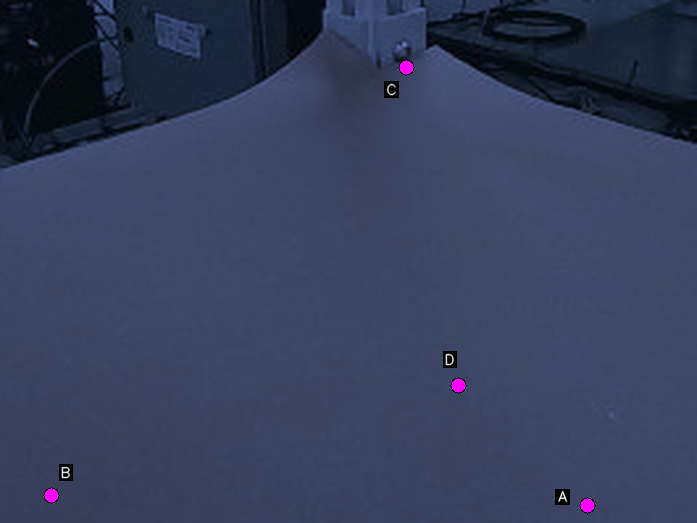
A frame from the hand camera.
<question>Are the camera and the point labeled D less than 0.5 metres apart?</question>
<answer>Yes.</answer>
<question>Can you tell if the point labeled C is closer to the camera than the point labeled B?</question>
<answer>No.</answer>
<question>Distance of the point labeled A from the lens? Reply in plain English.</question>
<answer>The distance from the camera to the point labeled A comes out to 0.276 metres.</answer>
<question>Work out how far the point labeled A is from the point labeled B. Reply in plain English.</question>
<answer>Going straight from the point labeled A to the point labeled B covers 0.121 metres.</answer>
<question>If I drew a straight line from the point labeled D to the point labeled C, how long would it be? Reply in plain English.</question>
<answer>The vector from the point labeled D to the point labeled C has a length of 0.289 metres.</answer>
